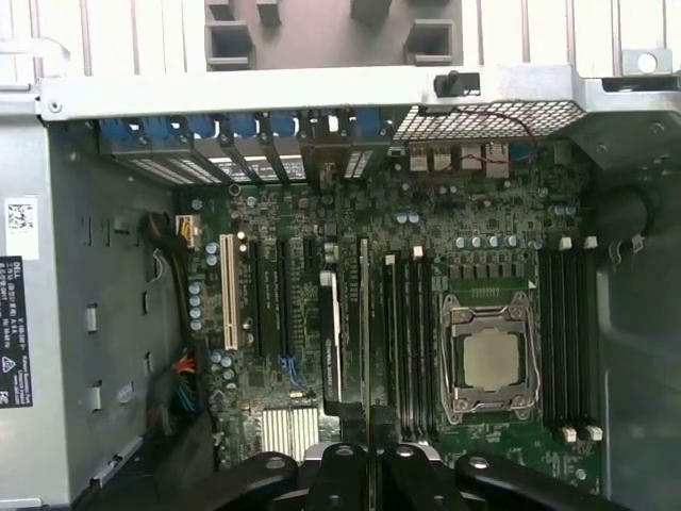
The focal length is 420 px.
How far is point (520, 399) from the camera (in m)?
0.330
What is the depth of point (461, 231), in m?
0.330
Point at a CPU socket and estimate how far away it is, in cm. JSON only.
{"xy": [487, 350], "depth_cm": 32.6}
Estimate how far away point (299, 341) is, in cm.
32.7
